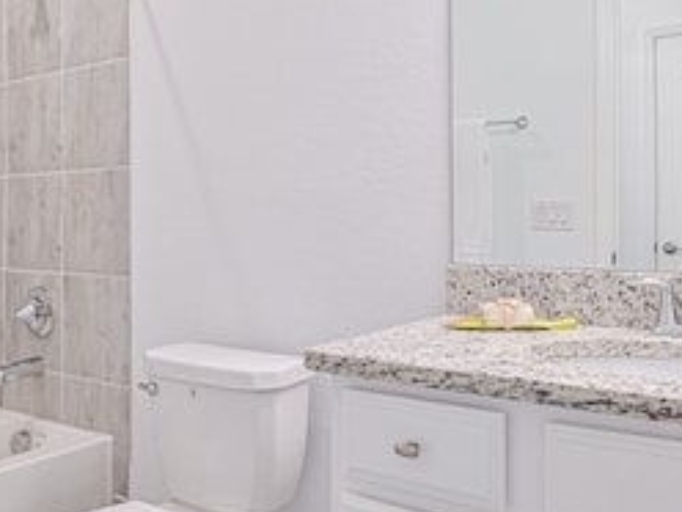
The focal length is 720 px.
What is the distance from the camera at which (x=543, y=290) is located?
146cm

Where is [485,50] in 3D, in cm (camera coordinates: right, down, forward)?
(30, -43, 154)

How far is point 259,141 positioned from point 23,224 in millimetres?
1060

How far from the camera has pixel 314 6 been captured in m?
1.74

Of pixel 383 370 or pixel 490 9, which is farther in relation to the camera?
pixel 490 9

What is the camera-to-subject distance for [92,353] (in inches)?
87.3

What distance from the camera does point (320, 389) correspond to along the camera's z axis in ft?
5.84

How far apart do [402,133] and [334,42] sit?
0.29m

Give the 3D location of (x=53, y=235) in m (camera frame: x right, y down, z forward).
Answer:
(-0.95, -0.07, 2.31)

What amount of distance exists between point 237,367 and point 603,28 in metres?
1.04

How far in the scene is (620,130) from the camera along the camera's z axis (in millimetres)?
1420

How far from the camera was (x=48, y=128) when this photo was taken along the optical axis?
2.32m

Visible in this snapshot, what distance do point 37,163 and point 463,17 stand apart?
5.00ft

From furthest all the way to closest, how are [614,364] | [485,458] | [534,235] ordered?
[534,235] → [614,364] → [485,458]

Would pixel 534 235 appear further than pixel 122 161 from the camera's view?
No

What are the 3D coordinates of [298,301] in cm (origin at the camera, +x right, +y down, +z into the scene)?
(-11, 11, 179)

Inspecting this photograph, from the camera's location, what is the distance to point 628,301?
1380 millimetres

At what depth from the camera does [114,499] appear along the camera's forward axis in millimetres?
2189

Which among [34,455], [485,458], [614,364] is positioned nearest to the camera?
[485,458]

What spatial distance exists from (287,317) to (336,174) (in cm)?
38

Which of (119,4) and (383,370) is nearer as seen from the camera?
(383,370)

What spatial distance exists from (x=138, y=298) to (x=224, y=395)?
58cm

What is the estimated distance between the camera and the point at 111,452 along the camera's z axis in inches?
85.4
